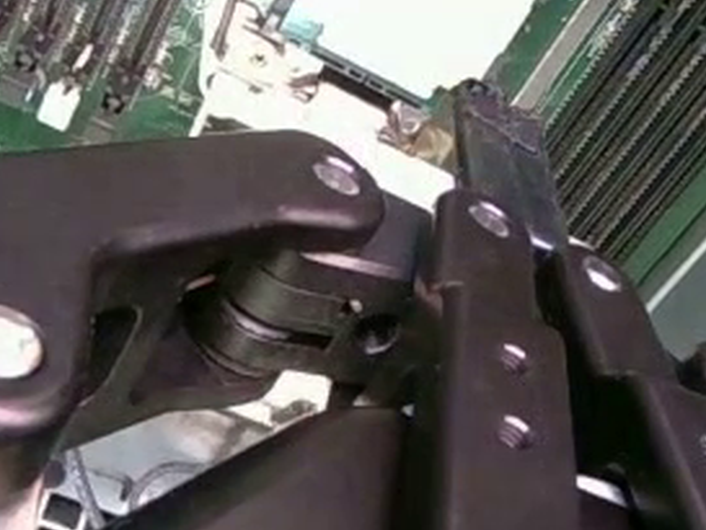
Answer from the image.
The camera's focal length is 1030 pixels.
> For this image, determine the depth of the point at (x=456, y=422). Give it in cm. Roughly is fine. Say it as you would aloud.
eight centimetres
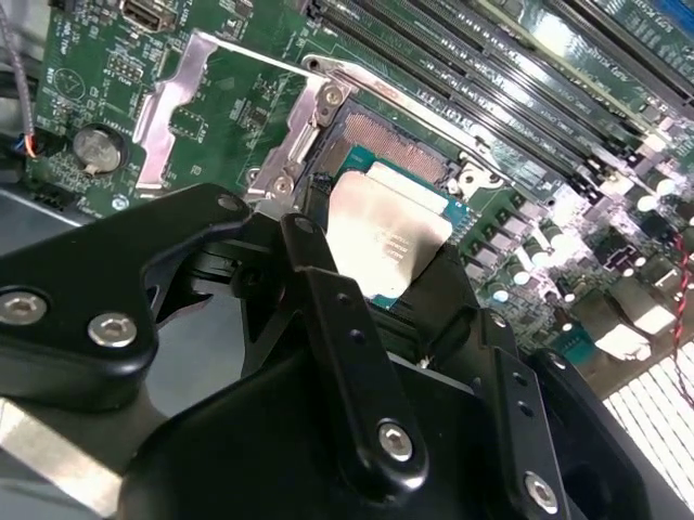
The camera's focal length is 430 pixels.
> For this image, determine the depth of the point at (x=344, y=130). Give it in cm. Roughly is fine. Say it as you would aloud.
eighteen centimetres
